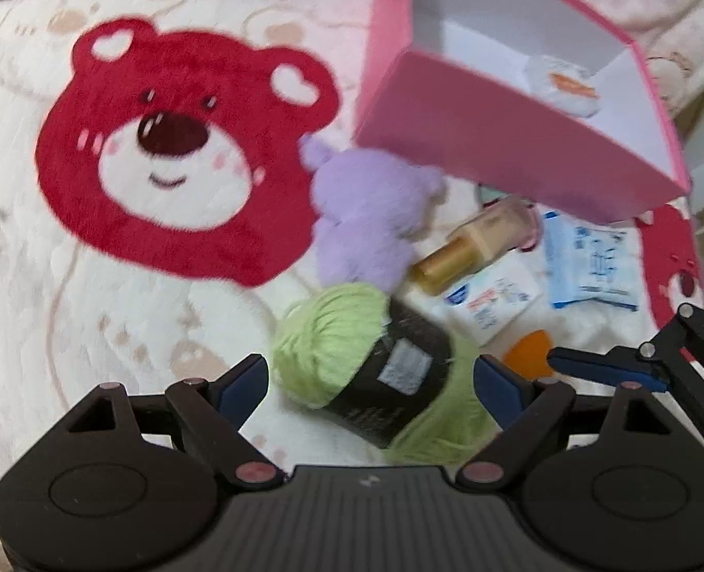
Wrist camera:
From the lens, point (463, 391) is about 18 centimetres away.
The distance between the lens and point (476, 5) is 31 centimetres.
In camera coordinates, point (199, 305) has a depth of 22 centimetres.
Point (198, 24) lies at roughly 26 centimetres from the camera.
